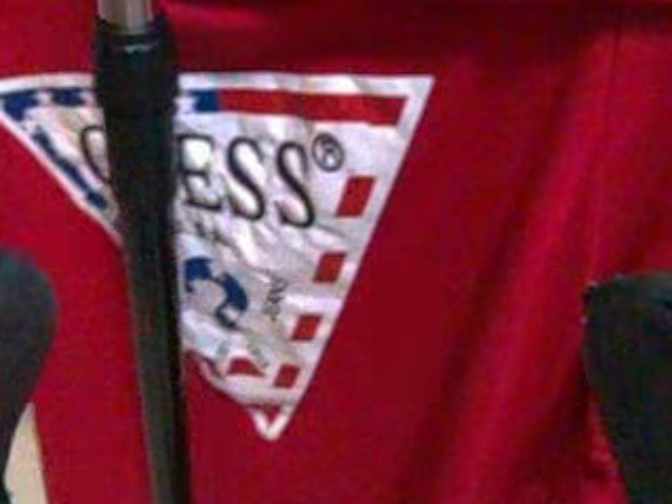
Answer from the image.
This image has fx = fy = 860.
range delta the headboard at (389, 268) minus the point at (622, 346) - headboard not visible
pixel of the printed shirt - (407, 216)
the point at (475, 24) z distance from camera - 263 mm
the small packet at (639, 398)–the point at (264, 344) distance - not in the image
